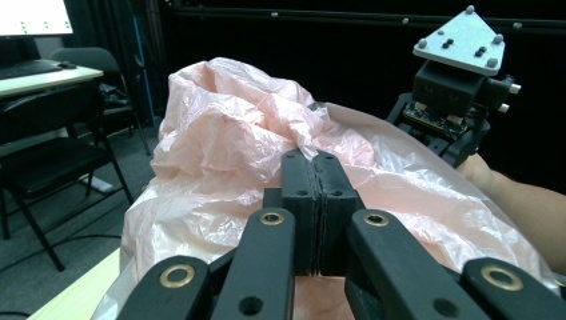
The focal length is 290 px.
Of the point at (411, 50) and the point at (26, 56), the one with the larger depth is the point at (26, 56).
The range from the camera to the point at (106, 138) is 1.50 m.
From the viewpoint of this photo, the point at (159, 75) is 1.64 m away.
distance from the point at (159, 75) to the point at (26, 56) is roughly 0.98 m
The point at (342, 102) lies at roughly 1.27 m from the camera.
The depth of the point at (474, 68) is 0.19 m.
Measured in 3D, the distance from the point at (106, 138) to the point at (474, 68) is 1.68 m.
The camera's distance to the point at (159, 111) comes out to 2.59 m.
